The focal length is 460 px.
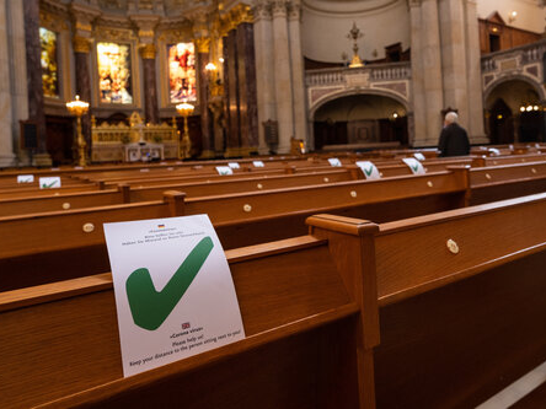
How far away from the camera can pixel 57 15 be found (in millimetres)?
19451

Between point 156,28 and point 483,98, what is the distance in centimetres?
1495

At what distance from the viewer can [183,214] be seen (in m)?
2.32

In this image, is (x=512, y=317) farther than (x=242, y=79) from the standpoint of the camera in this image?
No

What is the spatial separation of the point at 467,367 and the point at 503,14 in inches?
940

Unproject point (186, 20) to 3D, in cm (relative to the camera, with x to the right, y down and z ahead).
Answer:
(-405, -864, 2149)

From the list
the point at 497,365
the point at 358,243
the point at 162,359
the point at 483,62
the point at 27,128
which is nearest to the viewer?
the point at 162,359

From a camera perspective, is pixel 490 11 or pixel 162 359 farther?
pixel 490 11

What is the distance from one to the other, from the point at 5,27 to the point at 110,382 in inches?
488

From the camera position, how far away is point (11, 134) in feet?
35.8

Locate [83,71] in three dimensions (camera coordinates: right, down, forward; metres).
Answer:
(-8.31, -5.81, 20.18)

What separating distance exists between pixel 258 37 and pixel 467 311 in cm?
1728

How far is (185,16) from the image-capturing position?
836 inches

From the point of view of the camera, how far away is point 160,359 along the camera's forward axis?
88 cm

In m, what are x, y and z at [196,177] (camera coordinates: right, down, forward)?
(-0.80, -0.28, 4.77)

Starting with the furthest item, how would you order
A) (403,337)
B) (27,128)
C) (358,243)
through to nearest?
(27,128), (403,337), (358,243)

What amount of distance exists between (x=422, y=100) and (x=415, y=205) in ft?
48.4

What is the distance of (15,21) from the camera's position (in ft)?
36.5

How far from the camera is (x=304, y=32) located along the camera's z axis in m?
20.1

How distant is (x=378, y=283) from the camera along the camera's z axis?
1173mm

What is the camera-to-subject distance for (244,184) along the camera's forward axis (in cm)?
380

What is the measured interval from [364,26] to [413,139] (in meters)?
6.59

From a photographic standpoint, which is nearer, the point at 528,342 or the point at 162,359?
the point at 162,359
